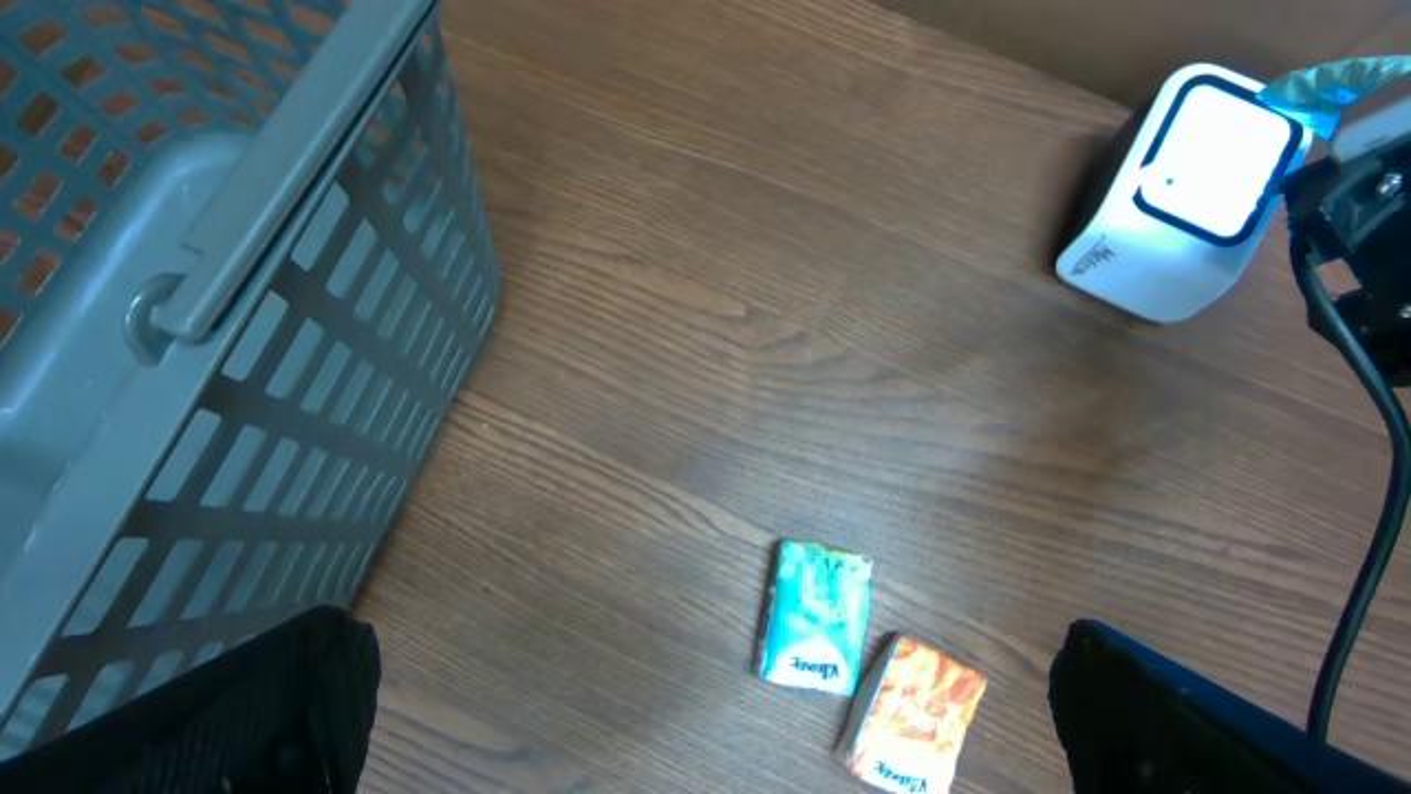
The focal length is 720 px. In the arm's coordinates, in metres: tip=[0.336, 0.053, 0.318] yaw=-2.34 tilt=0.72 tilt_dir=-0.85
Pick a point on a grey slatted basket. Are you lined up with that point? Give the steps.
Grey slatted basket: pixel (252, 272)
Going straight down, the gripper lands at: (666, 605)
Error right in the picture ~ -0.100 m
Error up in the picture ~ 0.077 m
Picture right, in the arm's axes = (cos(yaw), sin(yaw)) = (cos(-2.34), sin(-2.34)) = (-0.696, -0.718)
Picture up, in the arm's axes = (-sin(yaw), cos(yaw)) = (0.718, -0.696)
Move = error right * picture right + error up * picture up = -0.100 * (-0.696, -0.718) + 0.077 * (0.718, -0.696) = (0.125, 0.018) m
Target = tip + move = (0.336, 0.053) + (0.125, 0.018) = (0.461, 0.071) m
Length of the move = sqrt(0.125**2 + 0.018**2) = 0.126 m
Lined up (within 0.02 m)? 0.126 >= 0.02, so no
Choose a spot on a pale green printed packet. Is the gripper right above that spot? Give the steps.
Pale green printed packet: pixel (821, 594)
Going straight down, the gripper lands at: (666, 605)
Error right in the picture ~ 0.082 m
Error up in the picture ~ 0.007 m
Picture right, in the arm's axes = (cos(yaw), sin(yaw)) = (cos(-2.34), sin(-2.34)) = (-0.696, -0.718)
Picture up, in the arm's axes = (-sin(yaw), cos(yaw)) = (0.718, -0.696)
Move = error right * picture right + error up * picture up = 0.082 * (-0.696, -0.718) + 0.007 * (0.718, -0.696) = (-0.052, -0.064) m
Target = tip + move = (0.336, 0.053) + (-0.052, -0.064) = (0.284, -0.011) m
Length of the move = sqrt((-0.052)**2 + (-0.064)**2) = 0.082 m
Lined up (within 0.02 m)? 0.082 >= 0.02, so no
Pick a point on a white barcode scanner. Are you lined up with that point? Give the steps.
White barcode scanner: pixel (1178, 201)
Going straight down, the gripper lands at: (666, 605)
Error right in the picture ~ 0.289 m
Error up in the picture ~ 0.227 m
Picture right, in the arm's axes = (cos(yaw), sin(yaw)) = (cos(-2.34), sin(-2.34)) = (-0.696, -0.718)
Picture up, in the arm's axes = (-sin(yaw), cos(yaw)) = (0.718, -0.696)
Move = error right * picture right + error up * picture up = 0.289 * (-0.696, -0.718) + 0.227 * (0.718, -0.696) = (-0.038, -0.365) m
Target = tip + move = (0.336, 0.053) + (-0.038, -0.365) = (0.298, -0.312) m
Length of the move = sqrt((-0.038)**2 + (-0.365)**2) = 0.367 m
Lined up (within 0.02 m)? 0.367 >= 0.02, so no
